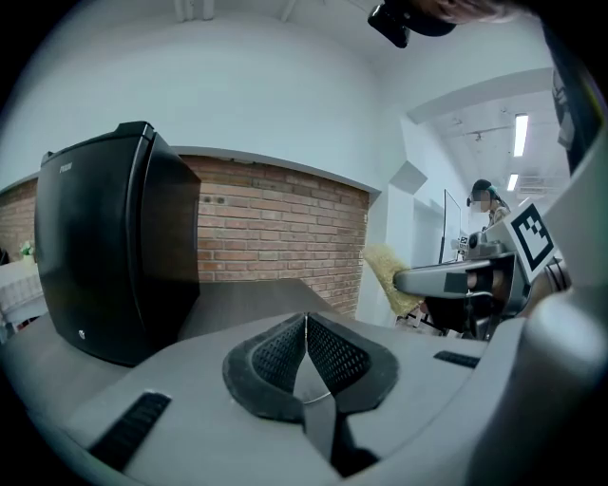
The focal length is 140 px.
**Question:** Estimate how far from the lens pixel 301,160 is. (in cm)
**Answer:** about 71.0cm

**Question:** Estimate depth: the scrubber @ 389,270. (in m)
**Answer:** about 0.154m

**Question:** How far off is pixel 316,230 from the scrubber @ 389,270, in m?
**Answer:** about 0.800m

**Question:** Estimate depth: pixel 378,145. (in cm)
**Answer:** about 97.4cm

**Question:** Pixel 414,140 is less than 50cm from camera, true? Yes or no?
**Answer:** no

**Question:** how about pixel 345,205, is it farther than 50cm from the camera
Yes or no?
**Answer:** yes

